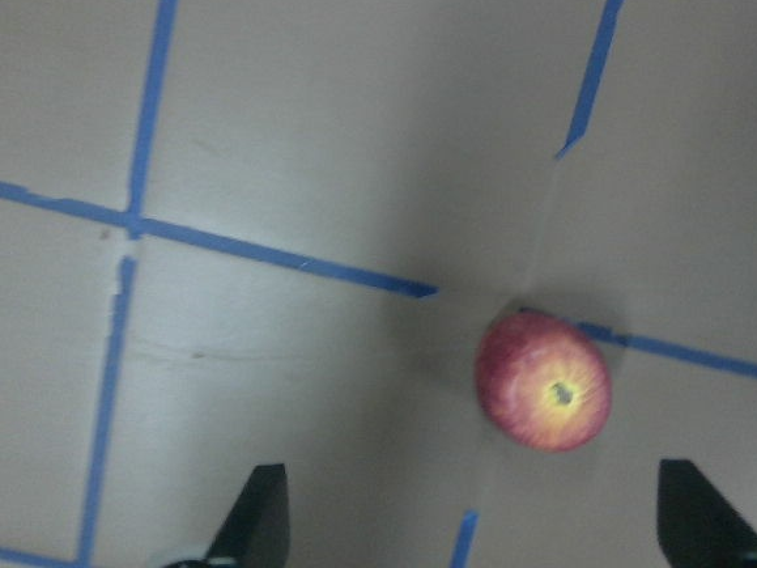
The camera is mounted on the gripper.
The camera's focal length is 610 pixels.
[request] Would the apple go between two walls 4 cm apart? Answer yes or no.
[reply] No.
